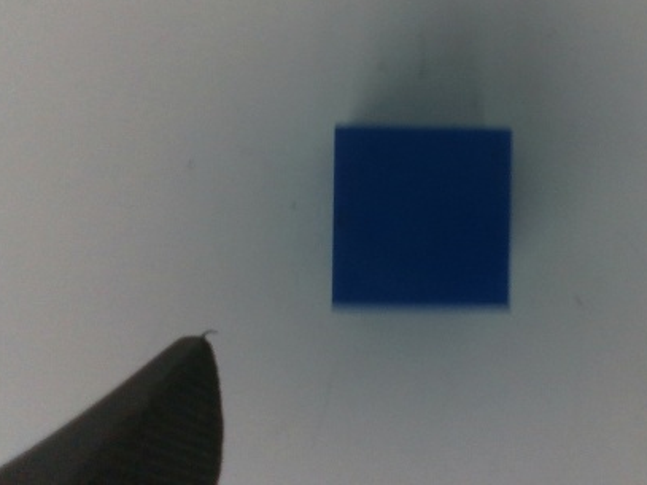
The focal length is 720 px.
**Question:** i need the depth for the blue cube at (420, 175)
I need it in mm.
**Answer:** It's about 206 millimetres away.

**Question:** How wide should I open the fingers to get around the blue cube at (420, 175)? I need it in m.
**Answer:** 0.050 metres wide.

